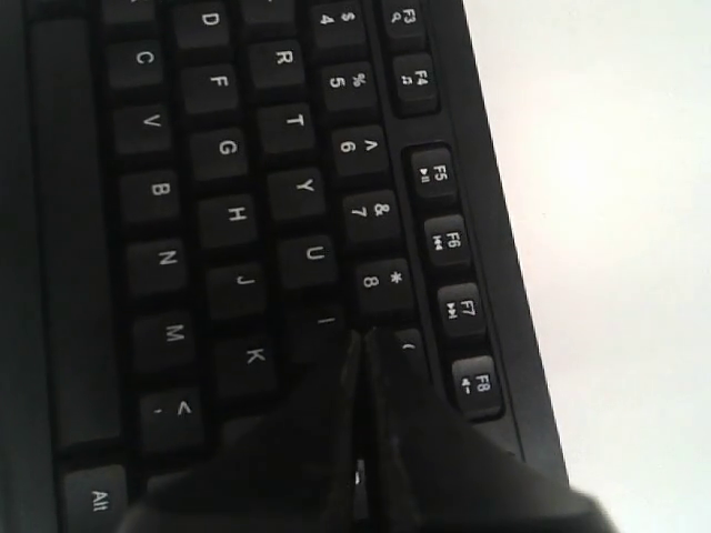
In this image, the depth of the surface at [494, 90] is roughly 18 cm.
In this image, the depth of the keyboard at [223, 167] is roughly 15 cm.
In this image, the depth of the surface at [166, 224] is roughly 14 cm.
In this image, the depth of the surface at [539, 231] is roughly 17 cm.
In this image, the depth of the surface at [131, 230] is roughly 14 cm.
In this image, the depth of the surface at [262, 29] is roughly 15 cm.
